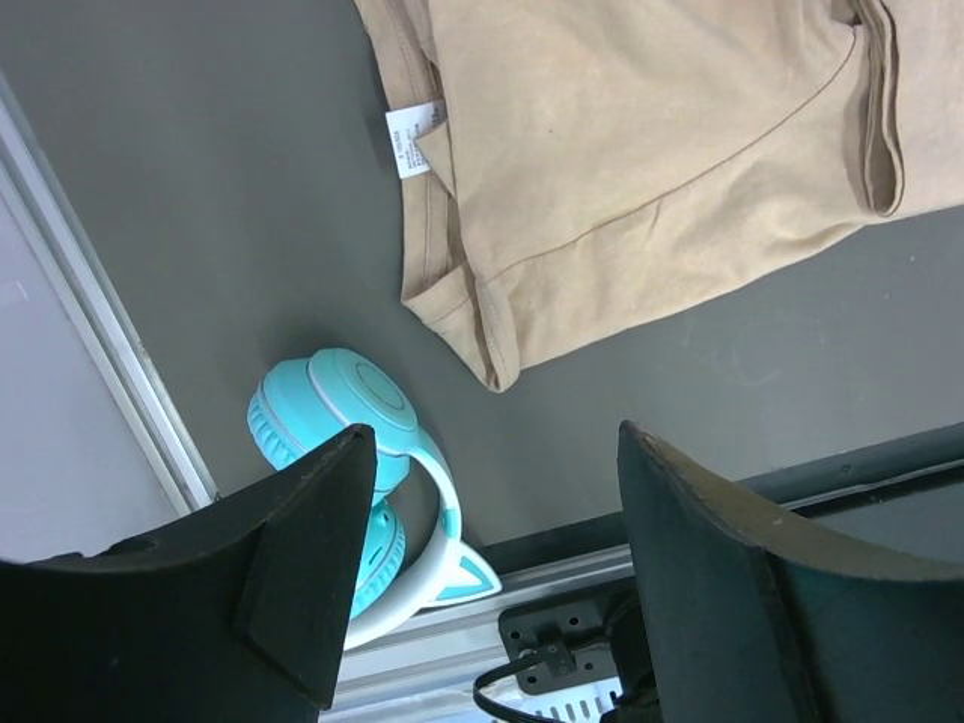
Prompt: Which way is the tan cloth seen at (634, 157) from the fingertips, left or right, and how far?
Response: For the tan cloth seen at (634, 157): 69 millimeters to the right.

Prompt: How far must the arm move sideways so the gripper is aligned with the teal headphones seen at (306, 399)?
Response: 86 millimeters to the left.

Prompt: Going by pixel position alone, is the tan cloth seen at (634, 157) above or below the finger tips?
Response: In the 2D image, the tan cloth seen at (634, 157) is above the finger tips.

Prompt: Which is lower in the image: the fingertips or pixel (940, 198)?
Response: The fingertips are lower in the image.

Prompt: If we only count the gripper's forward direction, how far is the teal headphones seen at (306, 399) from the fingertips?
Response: Something like 79 millimeters.

